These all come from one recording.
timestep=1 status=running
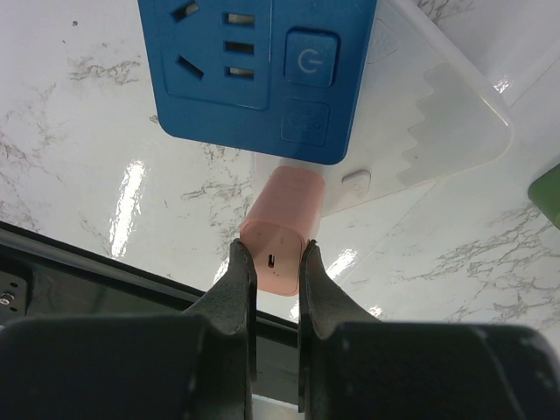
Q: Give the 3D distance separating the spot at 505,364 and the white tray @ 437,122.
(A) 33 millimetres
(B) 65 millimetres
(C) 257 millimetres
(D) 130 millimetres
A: D
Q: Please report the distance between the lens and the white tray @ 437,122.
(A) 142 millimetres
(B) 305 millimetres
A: A
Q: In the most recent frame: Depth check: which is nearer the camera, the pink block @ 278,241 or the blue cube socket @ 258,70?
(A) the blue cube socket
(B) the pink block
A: A
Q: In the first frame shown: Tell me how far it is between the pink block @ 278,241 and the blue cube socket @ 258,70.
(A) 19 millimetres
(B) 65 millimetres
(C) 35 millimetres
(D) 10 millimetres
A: B
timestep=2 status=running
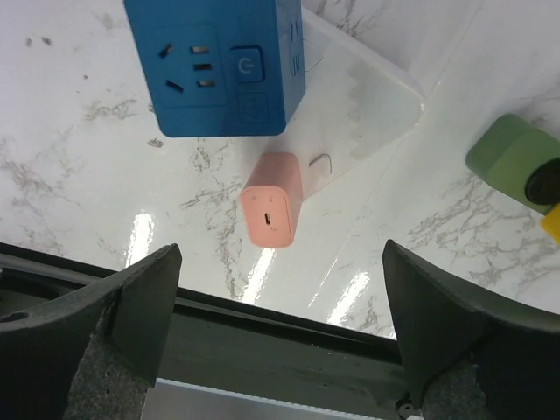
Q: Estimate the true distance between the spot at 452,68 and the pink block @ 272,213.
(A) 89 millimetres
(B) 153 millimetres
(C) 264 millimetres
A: B
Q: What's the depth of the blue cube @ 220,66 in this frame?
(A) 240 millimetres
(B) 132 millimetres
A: B
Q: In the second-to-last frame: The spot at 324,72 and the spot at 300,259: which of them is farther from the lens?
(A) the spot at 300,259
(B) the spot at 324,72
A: A
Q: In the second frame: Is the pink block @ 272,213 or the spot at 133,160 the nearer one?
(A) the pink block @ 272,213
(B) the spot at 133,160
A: A
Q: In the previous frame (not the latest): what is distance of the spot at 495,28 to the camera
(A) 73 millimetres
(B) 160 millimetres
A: B
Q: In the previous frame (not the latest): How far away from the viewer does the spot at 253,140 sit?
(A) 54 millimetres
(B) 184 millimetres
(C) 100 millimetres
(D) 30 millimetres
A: C
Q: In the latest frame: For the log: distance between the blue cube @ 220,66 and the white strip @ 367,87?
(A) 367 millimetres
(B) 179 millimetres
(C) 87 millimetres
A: C
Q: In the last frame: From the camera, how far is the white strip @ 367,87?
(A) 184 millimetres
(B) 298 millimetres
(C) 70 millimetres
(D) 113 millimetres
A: A
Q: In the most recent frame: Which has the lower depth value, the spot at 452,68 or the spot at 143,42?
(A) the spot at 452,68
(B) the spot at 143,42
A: B
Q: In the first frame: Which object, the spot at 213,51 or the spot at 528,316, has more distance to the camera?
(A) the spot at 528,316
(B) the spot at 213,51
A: A
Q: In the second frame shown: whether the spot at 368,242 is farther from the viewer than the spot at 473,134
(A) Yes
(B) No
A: A
